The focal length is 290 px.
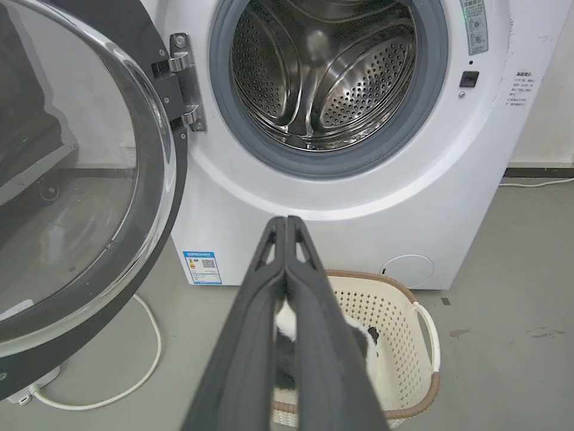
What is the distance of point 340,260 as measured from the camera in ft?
2.025

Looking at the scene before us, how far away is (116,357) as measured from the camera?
0.607 meters

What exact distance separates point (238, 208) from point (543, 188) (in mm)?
1110

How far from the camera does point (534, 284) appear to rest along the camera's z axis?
0.695 metres

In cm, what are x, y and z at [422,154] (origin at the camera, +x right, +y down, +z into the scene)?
(22.5, -10.1, 47.6)

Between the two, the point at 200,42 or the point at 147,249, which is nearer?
the point at 147,249

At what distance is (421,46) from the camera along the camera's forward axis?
390mm

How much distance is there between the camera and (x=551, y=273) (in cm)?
71.4

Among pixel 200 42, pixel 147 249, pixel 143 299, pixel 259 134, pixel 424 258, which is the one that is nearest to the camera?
pixel 147 249

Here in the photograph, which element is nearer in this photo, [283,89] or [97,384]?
[97,384]

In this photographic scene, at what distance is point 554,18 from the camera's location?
33.0cm

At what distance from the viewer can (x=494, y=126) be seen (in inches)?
16.50

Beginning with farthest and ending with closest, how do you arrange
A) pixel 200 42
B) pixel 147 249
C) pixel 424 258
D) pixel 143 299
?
pixel 143 299 → pixel 424 258 → pixel 200 42 → pixel 147 249

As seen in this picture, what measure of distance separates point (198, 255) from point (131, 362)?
24.9 centimetres

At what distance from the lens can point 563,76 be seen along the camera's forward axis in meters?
0.828

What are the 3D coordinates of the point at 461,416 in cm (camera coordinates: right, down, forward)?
(30.4, 35.1, 49.5)

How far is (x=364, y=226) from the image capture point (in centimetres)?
55.6

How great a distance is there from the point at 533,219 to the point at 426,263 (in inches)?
21.74

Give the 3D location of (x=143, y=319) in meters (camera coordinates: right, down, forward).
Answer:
(-0.328, 0.239, 0.674)

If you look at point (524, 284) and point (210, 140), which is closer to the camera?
point (210, 140)

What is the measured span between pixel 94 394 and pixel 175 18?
666mm

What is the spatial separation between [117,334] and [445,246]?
723 millimetres

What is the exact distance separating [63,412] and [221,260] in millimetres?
394
